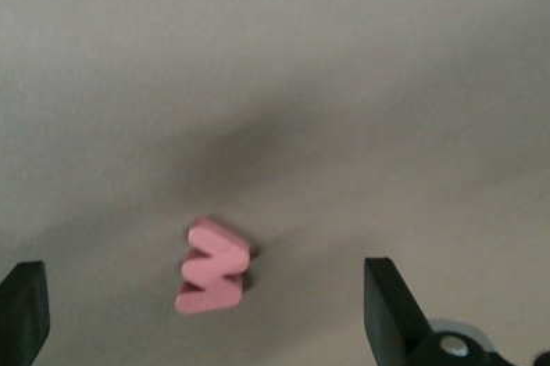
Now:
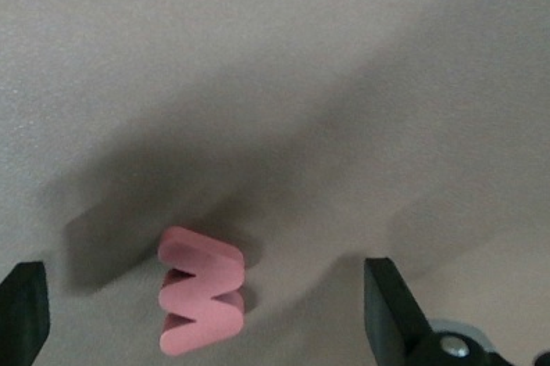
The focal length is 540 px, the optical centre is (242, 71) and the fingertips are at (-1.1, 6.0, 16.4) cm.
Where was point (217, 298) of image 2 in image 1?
[224, 277]
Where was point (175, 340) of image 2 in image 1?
[188, 303]
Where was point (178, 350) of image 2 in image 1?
[190, 310]
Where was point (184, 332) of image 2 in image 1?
[195, 297]
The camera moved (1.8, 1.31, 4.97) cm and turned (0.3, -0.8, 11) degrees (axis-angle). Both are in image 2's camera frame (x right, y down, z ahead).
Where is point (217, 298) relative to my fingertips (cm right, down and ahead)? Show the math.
Same point in image 1: (224, 277)
Lens distortion: small
Corrected for the turn = (224, 277) rotated by (-0.3, 0.8, -11) degrees = (271, 279)
Parallax in x = 271 - 217 = 54 px
Pixels from centre = 271 - 242 = 29 px
Depth = (focal length * move right - pixels from centre * move ahead) / parallax = (540 * 1.8 - 29 * 4.97) / 54 = (972 - 144.13) / 54 = 827.87 / 54 = 15.3 cm
Right of the camera = (x - centre x) * depth / focal length = (217 - 242) * 15.3 / 540 = -0.7 cm
Down from the camera = (y - centre y) * depth / focal length = (298 - 71) * 15.3 / 540 = 6.4 cm
Offset = (right, down, depth) - fingertips = (-0.7, 6.4, 15.3) - (-1.1, 6.0, 16.4) = (0.4, 0.4, -1.1) cm
Between the fingers? yes
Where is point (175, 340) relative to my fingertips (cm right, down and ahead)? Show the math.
Same point in image 1: (188, 303)
Lens distortion: small
Corrected for the turn = (188, 303) rotated by (-0.3, 0.8, -11) degrees = (241, 312)
Parallax in x = 241 - 175 = 66 px
Pixels from centre = 241 - 242 = -1 px
Depth = (focal length * move right - pixels from centre * move ahead) / parallax = (540 * 1.8 - (-1) * 4.97) / 66 = (972 - (-4.97)) / 66 = 976.97 / 66 = 14.8 cm
Right of the camera = (x - centre x) * depth / focal length = (175 - 242) * 14.8 / 540 = -1.8 cm
Down from the camera = (y - centre y) * depth / focal length = (340 - 71) * 14.8 / 540 = 7.4 cm
Offset = (right, down, depth) - fingertips = (-1.8, 7.4, 14.8) - (-1.1, 6.0, 16.4) = (-0.7, 1.4, -1.6) cm
Between the fingers? maybe
